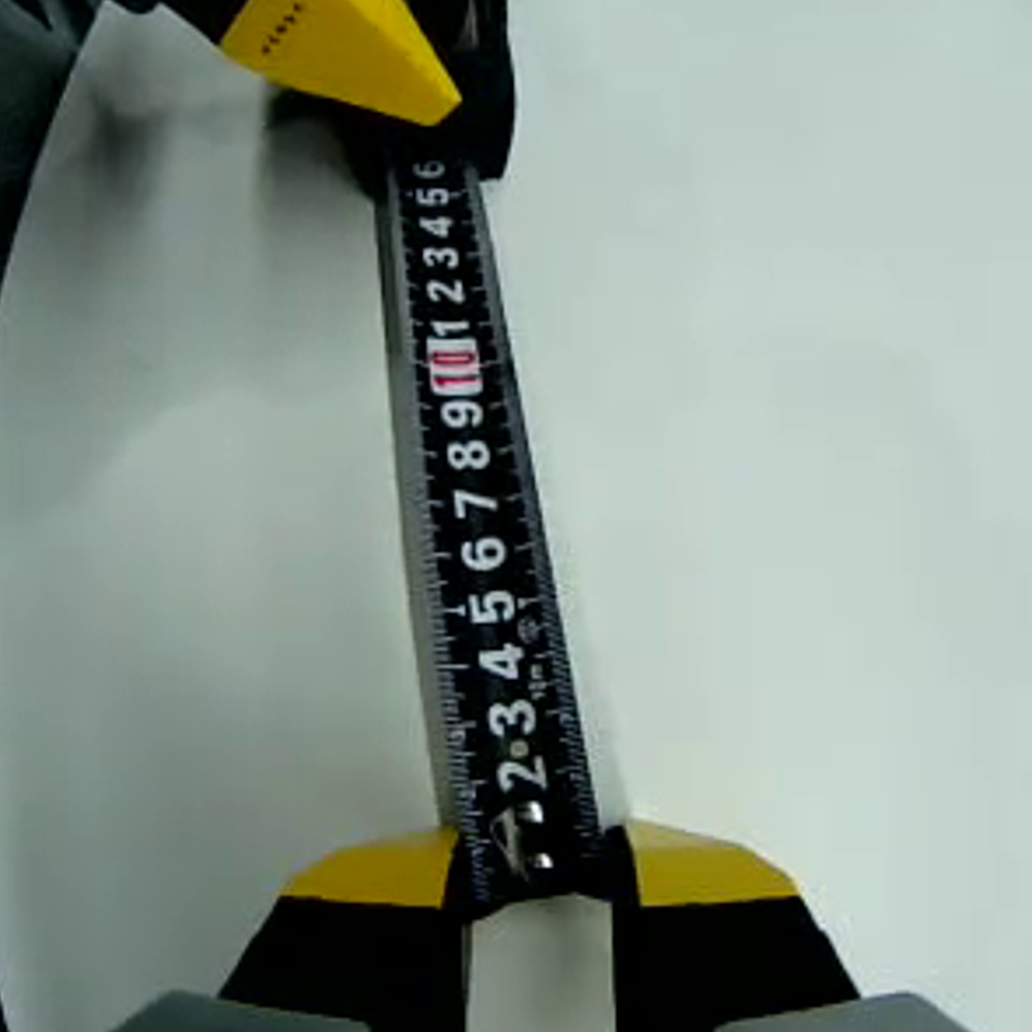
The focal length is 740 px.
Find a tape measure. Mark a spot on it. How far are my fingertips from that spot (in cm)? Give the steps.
Where the fingertips would meet: at (541, 822), depth ≈ 12.5 cm
Tape measure: at (495, 645), depth ≈ 12.7 cm
Forward = object depth − fingertip depth = 12.7 − 12.5 = 0.2 cm
Right of the fingertips ≈ -0.8 cm
Down from the fingertips ≈ -3.3 cm
Total distance = √(forward² + right² + down²) = √(0.2² + (-0.8)² + (-3.3)²) = 3.4 cm
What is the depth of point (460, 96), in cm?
15.0
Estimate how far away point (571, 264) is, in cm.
17.0
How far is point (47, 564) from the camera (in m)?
0.146
